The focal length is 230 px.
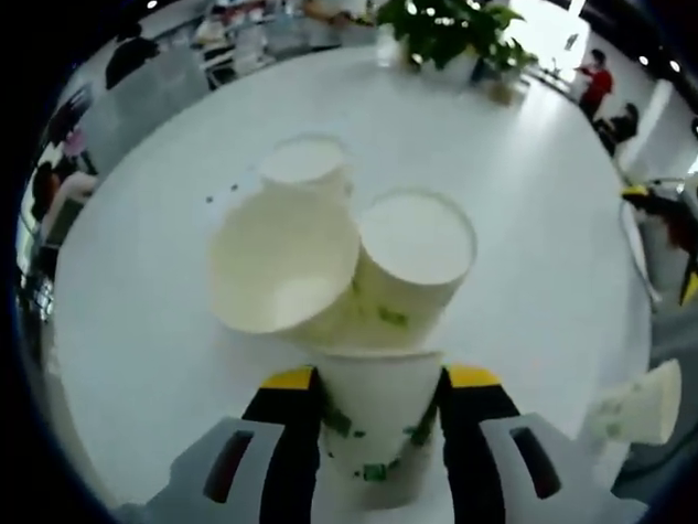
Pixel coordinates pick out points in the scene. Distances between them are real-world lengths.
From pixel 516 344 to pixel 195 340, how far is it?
0.849ft

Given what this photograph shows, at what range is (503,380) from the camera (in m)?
0.130

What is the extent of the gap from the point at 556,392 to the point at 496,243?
152 mm

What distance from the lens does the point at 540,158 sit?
273mm

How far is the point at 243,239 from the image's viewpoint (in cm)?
10.5

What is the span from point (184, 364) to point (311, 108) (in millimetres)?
398

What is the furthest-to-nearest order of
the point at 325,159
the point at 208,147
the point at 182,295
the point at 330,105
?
the point at 330,105
the point at 208,147
the point at 182,295
the point at 325,159

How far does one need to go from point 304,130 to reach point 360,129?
78 mm

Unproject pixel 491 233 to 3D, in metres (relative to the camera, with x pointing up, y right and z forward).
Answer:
(0.029, 0.135, 0.195)

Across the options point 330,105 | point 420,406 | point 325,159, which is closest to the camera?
point 420,406

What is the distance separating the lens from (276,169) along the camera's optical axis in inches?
4.80

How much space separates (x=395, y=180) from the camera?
231 mm

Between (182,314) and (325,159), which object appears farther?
(182,314)

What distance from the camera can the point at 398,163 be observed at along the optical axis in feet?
0.807

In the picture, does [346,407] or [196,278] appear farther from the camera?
[196,278]

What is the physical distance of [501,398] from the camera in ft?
0.203

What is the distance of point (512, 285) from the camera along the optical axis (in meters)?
0.167

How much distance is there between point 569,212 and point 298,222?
34.5 cm

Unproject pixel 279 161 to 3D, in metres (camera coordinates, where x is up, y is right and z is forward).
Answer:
(0.059, -0.042, 0.127)

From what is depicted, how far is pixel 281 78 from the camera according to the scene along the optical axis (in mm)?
478

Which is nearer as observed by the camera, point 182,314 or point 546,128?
point 182,314

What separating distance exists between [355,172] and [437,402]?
0.223 metres

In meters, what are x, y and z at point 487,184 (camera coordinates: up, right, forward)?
(0.092, 0.160, 0.230)
